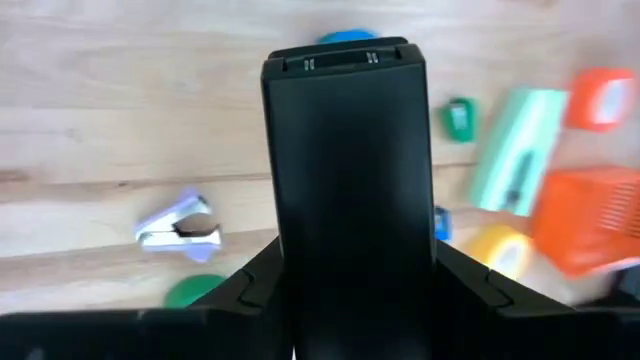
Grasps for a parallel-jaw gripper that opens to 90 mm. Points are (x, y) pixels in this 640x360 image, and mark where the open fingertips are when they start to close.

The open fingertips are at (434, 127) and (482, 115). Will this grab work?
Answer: Yes

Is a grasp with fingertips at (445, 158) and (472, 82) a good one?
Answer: No

